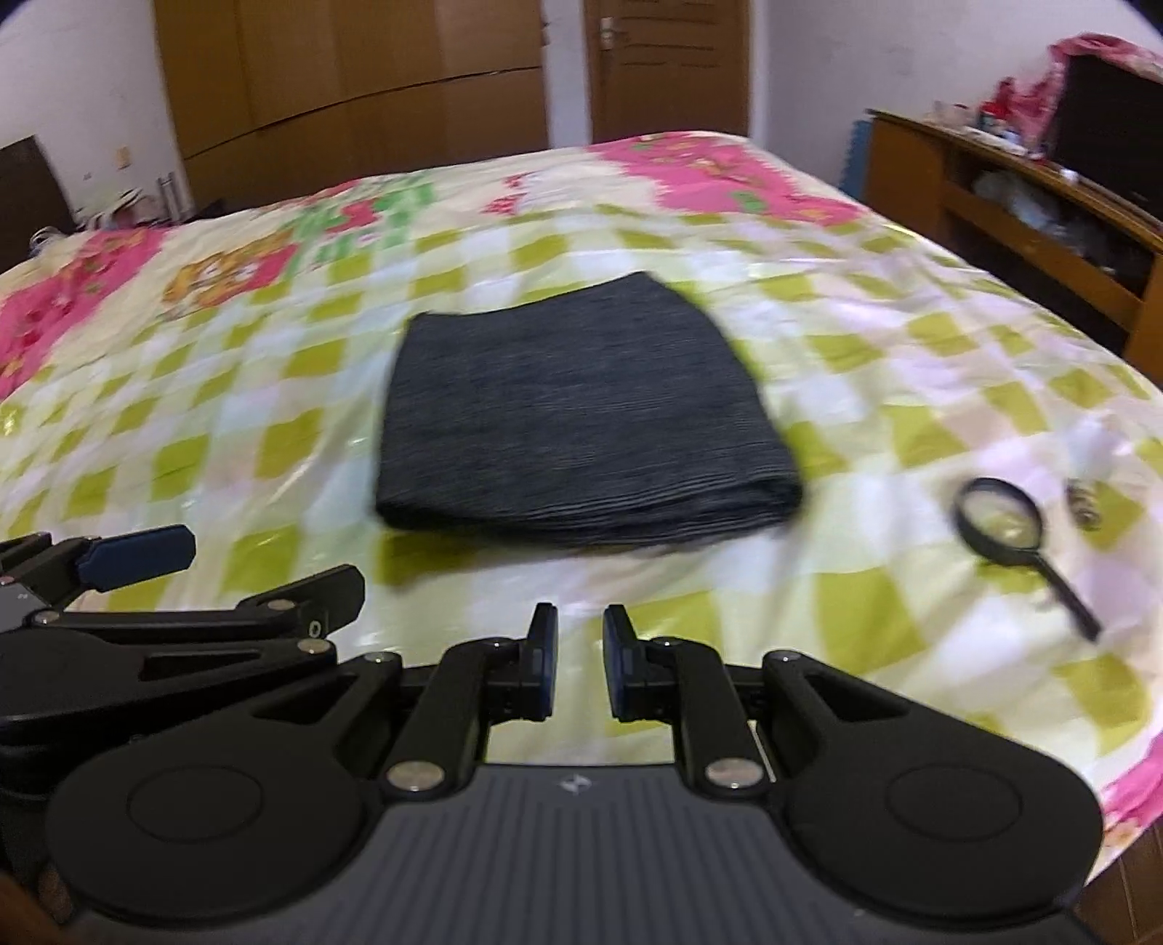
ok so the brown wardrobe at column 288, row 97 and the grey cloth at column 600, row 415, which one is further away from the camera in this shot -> the brown wardrobe
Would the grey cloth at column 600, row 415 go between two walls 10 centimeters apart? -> no
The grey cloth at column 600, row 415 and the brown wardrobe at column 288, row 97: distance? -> roughly 2283 millimeters
